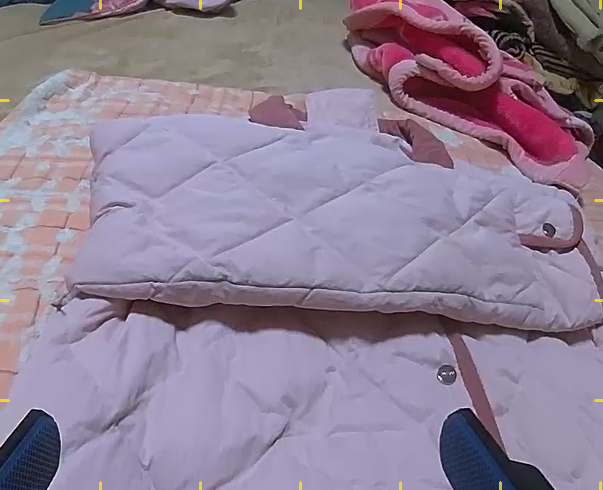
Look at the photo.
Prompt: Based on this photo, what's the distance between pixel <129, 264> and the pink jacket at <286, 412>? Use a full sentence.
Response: The distance from pixel <129, 264> to the pink jacket at <286, 412> is 12.8cm.

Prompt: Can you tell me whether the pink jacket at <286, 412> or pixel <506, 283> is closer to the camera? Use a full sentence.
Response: Comparing the pink jacket at <286, 412> with pixel <506, 283>, the nearer to the camera is the pink jacket at <286, 412>.

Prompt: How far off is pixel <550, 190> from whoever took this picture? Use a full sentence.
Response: The image puts pixel <550, 190> at a depth of 48.5cm.

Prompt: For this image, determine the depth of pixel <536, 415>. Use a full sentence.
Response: Measured from the camera, pixel <536, 415> is 28.2cm away.

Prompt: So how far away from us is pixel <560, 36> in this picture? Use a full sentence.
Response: Pixel <560, 36> sits 144.8cm from the camera.

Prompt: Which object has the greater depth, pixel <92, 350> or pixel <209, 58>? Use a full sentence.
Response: As for pixel <92, 350> and pixel <209, 58>, the farther away is pixel <209, 58>.

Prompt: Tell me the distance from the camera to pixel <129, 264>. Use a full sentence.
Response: In this image, the depth of pixel <129, 264> is roughly 26.6cm.

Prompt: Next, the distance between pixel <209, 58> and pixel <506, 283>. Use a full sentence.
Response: Measured in 3D, the distance from pixel <209, 58> to pixel <506, 283> is 60.6cm.

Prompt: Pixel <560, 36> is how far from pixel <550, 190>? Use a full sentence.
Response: The actual distance between pixel <550, 190> and pixel <560, 36> is close to 140.3cm.

